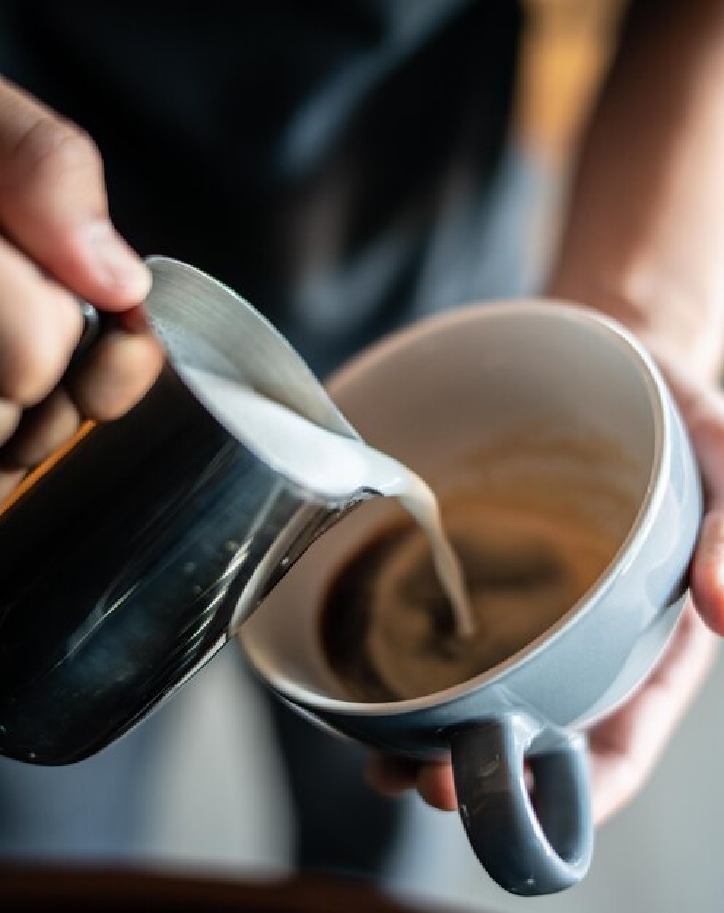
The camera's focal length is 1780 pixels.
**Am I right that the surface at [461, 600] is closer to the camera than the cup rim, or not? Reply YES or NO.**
NO

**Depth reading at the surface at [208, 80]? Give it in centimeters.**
45.4 cm

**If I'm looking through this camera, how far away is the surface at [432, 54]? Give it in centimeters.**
47.3 cm

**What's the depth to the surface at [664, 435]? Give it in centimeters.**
35.5 cm

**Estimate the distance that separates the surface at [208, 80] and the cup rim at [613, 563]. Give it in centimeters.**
18.5 cm

